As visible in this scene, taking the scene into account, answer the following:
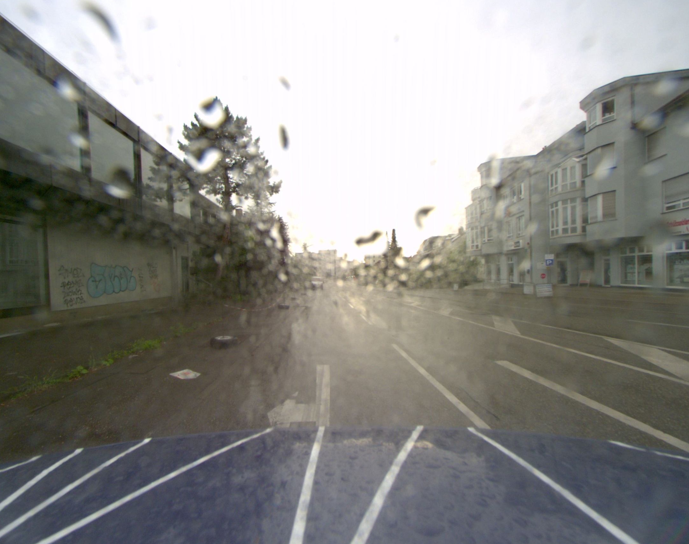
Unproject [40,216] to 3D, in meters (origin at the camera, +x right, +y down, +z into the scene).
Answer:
(-8.62, -1.57, 7.60)

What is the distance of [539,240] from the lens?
23408mm

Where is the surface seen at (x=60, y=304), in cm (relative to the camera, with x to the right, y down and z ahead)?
(-895, 101, 841)

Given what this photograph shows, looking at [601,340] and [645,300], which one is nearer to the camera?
[601,340]

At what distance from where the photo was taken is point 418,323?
10.5m

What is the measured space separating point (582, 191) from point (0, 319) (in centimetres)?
2868

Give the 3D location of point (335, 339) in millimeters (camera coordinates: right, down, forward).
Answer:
(-289, 1930, 8205)

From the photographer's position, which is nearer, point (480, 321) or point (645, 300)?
point (480, 321)

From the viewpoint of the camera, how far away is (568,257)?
76.4ft

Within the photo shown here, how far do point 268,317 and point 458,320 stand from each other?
7.82 m

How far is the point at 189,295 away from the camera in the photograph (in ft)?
52.3

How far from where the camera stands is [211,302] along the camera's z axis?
15162 mm

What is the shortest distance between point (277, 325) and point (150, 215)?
6.86m

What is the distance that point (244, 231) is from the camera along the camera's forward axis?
19820mm

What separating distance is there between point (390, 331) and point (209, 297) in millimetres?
10571

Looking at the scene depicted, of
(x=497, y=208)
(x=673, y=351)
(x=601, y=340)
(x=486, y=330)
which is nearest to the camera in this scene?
(x=673, y=351)

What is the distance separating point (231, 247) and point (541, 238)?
910 inches

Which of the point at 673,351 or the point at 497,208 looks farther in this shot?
the point at 497,208

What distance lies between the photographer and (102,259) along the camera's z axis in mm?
10330

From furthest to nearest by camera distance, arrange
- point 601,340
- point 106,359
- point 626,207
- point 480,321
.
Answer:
point 626,207, point 480,321, point 601,340, point 106,359

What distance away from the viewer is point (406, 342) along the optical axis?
7.61 meters

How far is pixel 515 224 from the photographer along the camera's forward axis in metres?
26.6

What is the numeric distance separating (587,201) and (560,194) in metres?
2.01
